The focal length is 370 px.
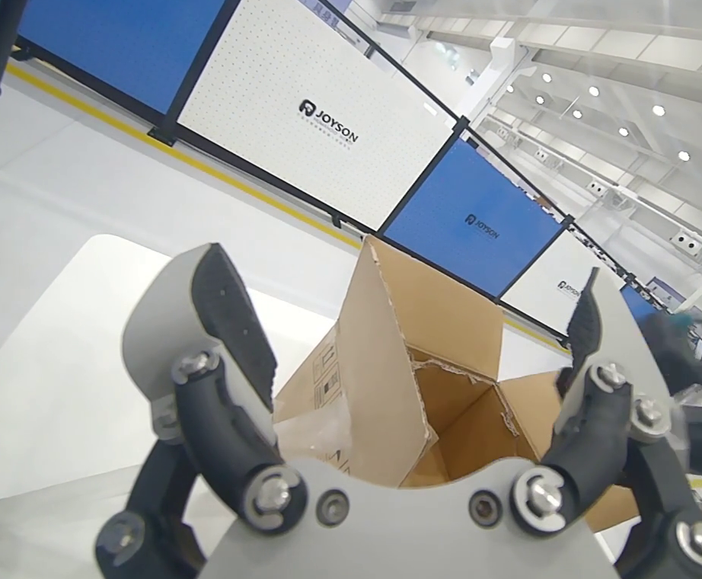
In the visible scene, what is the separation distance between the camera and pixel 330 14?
186.9cm

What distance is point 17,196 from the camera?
133.8 cm

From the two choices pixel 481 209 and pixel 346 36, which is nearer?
pixel 346 36

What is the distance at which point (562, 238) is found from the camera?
9.506 feet

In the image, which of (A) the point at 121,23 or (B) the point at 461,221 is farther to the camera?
(B) the point at 461,221

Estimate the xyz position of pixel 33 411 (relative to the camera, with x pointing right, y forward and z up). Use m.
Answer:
(-0.287, 0.369, -0.110)

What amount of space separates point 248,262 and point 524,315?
2728mm

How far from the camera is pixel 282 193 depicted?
252.1 centimetres

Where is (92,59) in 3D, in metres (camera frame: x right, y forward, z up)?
(-1.367, 1.933, 1.200)

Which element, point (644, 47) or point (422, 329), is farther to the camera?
point (644, 47)

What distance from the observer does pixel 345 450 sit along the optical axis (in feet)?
1.044

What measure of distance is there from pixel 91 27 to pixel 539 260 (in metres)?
3.387

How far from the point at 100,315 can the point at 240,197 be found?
185.9 cm

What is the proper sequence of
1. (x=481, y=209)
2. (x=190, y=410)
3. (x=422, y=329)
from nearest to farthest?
(x=190, y=410) → (x=422, y=329) → (x=481, y=209)

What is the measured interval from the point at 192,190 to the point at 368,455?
6.601 feet

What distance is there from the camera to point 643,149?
554.1 cm

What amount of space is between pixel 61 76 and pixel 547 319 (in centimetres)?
410.5

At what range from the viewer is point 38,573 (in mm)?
294

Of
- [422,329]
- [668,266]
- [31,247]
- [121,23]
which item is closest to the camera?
[422,329]

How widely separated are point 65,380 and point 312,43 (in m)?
2.112

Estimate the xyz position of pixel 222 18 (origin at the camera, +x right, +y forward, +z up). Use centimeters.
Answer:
(-68.8, 185.2, 141.9)

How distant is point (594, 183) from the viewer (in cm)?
589.9

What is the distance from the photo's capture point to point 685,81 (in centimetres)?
413.8
